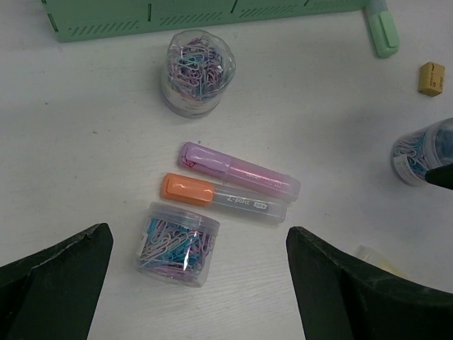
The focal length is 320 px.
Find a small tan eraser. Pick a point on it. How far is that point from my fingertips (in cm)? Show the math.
Where the fingertips would meet: at (197, 232), depth ~ 14.9 cm
Small tan eraser: at (432, 72), depth ~ 35.7 cm
Forward = object depth - fingertip depth = 35.7 - 14.9 = 20.8 cm
Right of the fingertips ~ 25.5 cm
Down from the fingertips ~ -15.6 cm
Straight-line distance = sqrt(forward**2 + right**2 + down**2) = sqrt(20.8**2 + 25.5**2 + (-15.6)**2) = 36.4 cm
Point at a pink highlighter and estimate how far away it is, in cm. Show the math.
Location: (197, 158)
Opposite edges: (180, 152), (298, 192)
Size in the image = sqrt((298 - 180)**2 + (192 - 152)**2) = 125 px
True size ~ 11.8 cm
Depth = focal length * true size / size in the image = 320 * 11.8 / 125 = 30.2 cm
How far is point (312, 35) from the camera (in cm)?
34.4
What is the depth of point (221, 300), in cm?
29.4
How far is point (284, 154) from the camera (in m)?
0.323
